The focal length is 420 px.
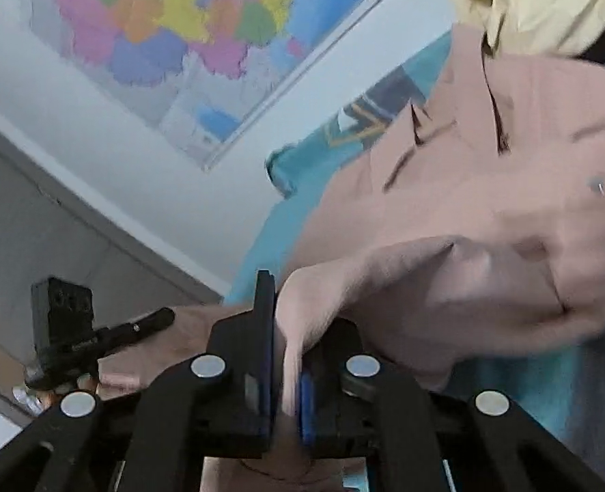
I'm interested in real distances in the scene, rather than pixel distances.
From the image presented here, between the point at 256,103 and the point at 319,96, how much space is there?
14.4cm

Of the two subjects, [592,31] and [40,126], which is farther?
[40,126]

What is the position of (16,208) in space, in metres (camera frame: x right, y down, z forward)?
(-1.151, -0.112, 1.415)

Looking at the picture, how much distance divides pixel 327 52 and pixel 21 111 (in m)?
1.307

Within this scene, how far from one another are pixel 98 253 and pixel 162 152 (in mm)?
698

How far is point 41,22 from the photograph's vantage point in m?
0.791

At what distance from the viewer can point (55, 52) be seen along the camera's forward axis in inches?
34.44

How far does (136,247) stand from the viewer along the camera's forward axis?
1611mm

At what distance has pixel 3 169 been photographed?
1.407 meters

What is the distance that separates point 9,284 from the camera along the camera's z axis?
53.57 inches

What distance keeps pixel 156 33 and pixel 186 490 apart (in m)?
0.819

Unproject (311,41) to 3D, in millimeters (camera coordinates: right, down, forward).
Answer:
(15, -308, 587)

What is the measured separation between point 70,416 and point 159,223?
1550 millimetres

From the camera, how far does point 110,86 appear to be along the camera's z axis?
35.66 inches

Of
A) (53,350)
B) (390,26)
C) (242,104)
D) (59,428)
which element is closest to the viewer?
(59,428)

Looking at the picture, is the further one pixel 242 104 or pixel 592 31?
pixel 242 104

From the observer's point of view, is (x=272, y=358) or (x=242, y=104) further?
(x=242, y=104)

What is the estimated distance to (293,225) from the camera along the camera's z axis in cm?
72.4

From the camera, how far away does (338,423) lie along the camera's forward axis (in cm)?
7.3

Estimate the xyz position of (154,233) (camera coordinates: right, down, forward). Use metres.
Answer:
(-0.599, -0.042, 1.644)

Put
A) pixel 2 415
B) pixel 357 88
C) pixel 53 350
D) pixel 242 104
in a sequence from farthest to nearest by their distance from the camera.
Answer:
pixel 2 415 → pixel 242 104 → pixel 357 88 → pixel 53 350

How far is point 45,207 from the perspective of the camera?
1.475 metres

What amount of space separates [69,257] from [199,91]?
106.0 centimetres
